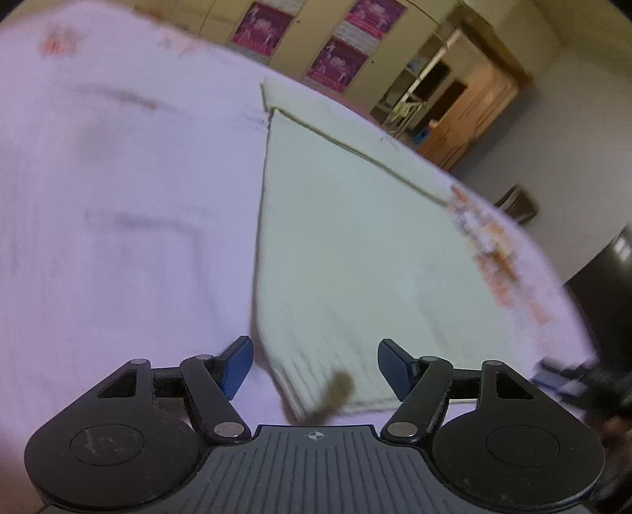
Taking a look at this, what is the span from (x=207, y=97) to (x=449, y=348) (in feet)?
1.240

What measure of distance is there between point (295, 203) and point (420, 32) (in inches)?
115.47

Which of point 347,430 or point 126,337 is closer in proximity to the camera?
point 347,430

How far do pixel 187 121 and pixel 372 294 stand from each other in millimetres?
236

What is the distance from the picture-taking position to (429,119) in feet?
16.119

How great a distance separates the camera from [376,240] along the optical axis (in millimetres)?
277

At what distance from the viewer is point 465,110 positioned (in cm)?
288.8

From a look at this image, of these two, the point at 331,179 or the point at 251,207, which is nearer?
the point at 251,207

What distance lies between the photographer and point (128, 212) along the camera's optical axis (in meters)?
0.150

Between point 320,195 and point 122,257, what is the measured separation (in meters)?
0.186

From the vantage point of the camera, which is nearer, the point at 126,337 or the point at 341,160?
the point at 126,337

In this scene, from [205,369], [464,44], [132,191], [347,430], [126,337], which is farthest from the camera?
[464,44]

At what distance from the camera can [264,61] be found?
210.4 cm

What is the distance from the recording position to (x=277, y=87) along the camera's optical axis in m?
0.440

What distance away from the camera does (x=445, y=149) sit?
119.87 inches

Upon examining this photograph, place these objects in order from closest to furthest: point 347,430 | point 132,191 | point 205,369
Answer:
point 347,430 → point 205,369 → point 132,191

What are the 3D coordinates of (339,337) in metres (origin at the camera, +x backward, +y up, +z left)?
(-0.178, -0.038, -0.014)

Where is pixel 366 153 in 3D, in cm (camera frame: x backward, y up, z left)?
(-44.0, 19.2, -7.9)

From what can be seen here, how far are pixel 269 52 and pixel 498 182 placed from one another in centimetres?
256.7

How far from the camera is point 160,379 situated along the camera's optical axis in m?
0.082

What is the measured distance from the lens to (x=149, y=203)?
0.532ft

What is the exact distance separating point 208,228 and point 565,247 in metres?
2.701

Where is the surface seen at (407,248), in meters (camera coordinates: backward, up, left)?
(-0.306, 0.029, -0.097)
